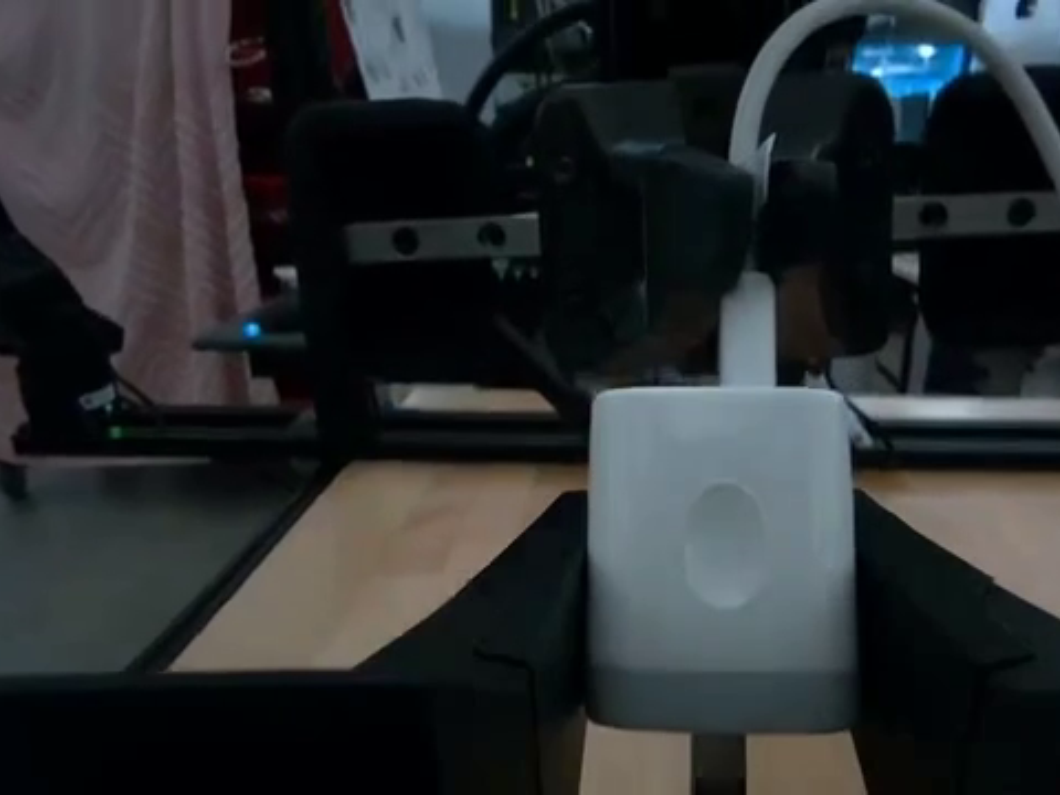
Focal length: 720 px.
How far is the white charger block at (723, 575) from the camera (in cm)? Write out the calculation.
Real size ~ 3.9 cm
Opposite edges: (723, 387), (723, 732)
Size in pixels = 732 - 387 = 345 px
Depth = focal length * real size / size in pixels = 720 * 3.9 / 345 = 8.1 cm
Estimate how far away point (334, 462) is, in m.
0.631
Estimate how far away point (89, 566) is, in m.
2.191
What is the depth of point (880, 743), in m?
0.080
